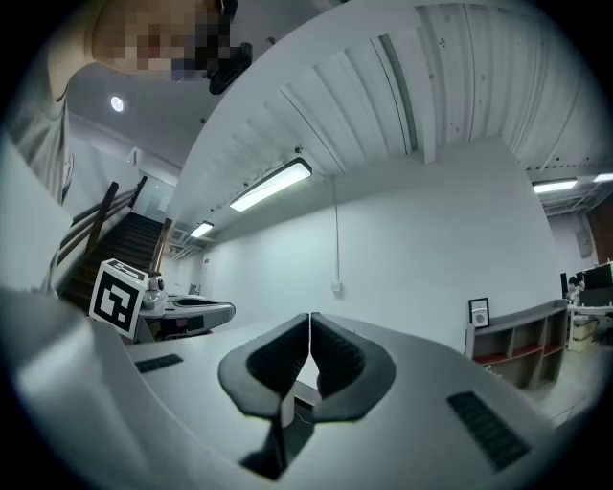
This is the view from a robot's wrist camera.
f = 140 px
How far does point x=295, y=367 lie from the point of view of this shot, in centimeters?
8.6 cm or so.
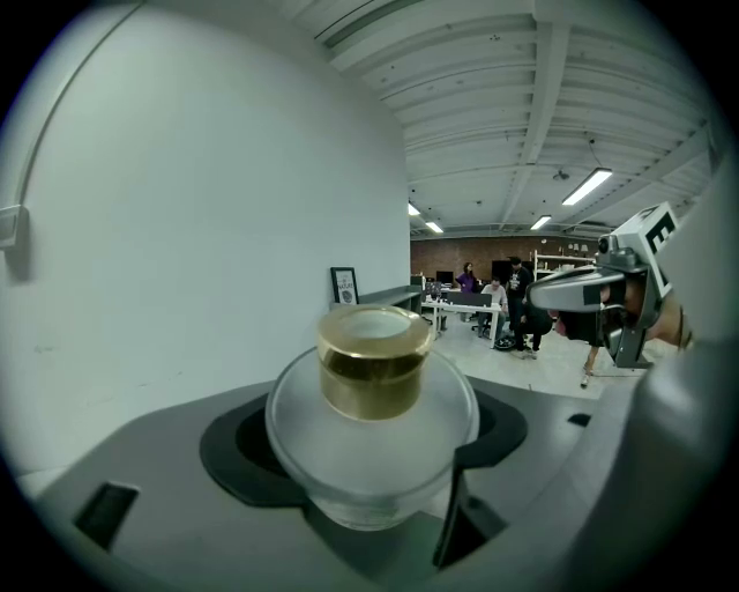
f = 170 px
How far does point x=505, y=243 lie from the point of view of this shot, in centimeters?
448.1 cm or so.
